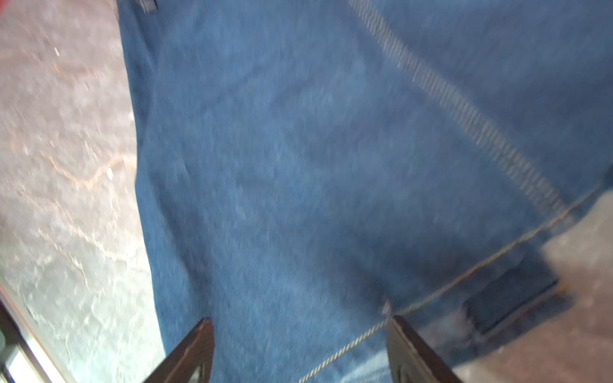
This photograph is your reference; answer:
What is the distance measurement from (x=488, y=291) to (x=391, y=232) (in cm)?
6.4

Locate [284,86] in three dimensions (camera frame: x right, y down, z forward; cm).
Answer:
(-1.8, -7.8, 19.6)

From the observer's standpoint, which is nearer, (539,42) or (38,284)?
(539,42)

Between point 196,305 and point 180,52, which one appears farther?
point 180,52

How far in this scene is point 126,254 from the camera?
0.727 ft

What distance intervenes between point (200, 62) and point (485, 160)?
0.803 ft

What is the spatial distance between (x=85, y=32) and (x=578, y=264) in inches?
19.88

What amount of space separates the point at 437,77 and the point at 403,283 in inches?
5.09

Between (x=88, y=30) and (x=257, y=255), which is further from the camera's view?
(x=88, y=30)

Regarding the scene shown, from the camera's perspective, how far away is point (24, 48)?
313 millimetres

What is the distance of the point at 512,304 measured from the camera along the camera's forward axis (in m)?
0.151

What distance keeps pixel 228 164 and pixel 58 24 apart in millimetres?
330

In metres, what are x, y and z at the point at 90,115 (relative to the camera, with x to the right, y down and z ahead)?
(-0.241, -0.079, 0.264)

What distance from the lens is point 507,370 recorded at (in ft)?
0.488

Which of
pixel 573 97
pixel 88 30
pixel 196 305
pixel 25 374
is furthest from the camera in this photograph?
pixel 88 30

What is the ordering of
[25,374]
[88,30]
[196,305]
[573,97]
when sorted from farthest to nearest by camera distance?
[88,30] > [25,374] > [196,305] > [573,97]

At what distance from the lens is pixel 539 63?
0.153m

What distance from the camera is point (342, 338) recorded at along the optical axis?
6.55 inches

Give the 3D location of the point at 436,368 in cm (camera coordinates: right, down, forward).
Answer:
(3.5, 4.5, 6.7)

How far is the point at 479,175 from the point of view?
156 mm

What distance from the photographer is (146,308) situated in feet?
0.680

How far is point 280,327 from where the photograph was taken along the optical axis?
17.4 cm
